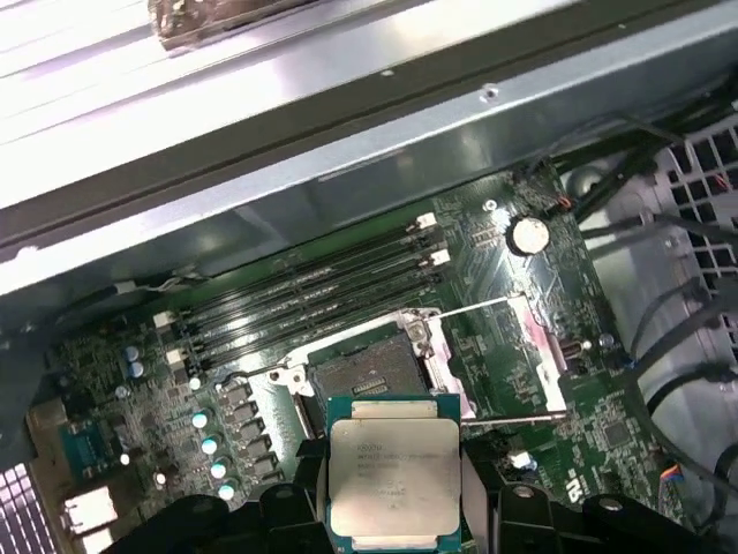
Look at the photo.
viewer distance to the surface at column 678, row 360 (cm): 27.5
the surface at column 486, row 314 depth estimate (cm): 25.9
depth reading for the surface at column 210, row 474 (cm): 25.3
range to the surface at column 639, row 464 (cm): 25.9
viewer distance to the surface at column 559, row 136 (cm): 23.1
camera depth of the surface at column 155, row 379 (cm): 25.4
